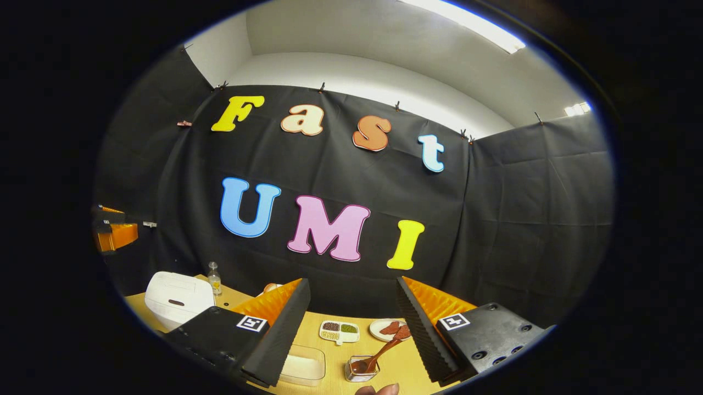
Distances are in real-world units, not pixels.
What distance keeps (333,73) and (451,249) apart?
5.469ft

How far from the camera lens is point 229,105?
0.73 meters

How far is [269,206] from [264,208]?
28mm

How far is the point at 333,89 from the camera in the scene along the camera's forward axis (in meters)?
1.03

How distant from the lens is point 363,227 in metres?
0.86

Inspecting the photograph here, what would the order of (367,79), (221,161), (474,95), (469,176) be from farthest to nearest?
(474,95) > (367,79) > (469,176) > (221,161)

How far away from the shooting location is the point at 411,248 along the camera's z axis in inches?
34.79

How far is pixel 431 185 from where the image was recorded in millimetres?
971

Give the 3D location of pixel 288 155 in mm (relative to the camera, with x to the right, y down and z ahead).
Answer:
(-332, -276, 868)

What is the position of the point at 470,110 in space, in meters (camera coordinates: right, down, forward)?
(1.328, -1.143, 1.361)

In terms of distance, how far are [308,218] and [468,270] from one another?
37.15 inches

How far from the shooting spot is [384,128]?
38.47 inches

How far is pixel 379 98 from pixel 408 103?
246mm

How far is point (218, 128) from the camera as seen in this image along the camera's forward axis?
0.71 meters

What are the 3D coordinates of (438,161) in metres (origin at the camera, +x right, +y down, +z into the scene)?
(0.561, -0.290, 1.010)

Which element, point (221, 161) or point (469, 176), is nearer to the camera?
point (221, 161)

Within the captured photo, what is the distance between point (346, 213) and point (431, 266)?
61.0 centimetres

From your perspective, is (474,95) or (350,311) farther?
(474,95)

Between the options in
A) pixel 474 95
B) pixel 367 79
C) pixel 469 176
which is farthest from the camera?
pixel 474 95

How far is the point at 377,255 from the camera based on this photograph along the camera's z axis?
2.789 ft

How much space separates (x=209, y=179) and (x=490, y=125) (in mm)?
2617

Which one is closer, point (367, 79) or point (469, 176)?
point (469, 176)

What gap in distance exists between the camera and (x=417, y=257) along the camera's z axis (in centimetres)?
87.9
